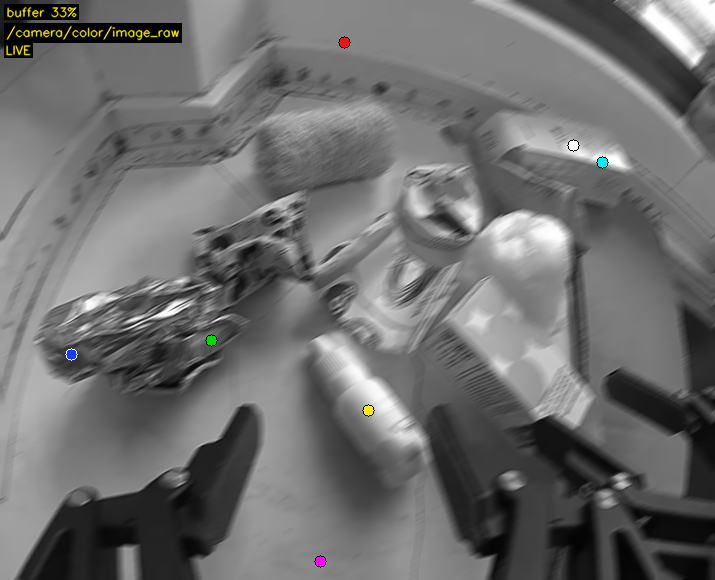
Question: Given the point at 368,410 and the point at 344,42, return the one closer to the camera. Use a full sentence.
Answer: Of the point at 368,410 and the point at 344,42, the lower depth value goes to the point at 368,410.

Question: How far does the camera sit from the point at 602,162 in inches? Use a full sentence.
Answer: From where the picture was taken, the point at 602,162 is about 7.9 inches away.

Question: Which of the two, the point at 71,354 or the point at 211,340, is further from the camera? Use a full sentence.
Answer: For the point at 71,354 versus the point at 211,340, the deeper object is the point at 211,340.

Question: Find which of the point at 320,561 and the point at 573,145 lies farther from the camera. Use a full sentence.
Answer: Between the point at 320,561 and the point at 573,145, the more distant from the lens is the point at 573,145.

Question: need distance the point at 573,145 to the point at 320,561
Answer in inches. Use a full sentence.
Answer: distance from the point at 573,145 to the point at 320,561 is roughly 12.1 inches

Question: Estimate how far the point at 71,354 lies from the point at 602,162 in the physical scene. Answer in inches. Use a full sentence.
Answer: A straight line from the point at 602,162 to the point at 71,354 would be 12.9 inches long.

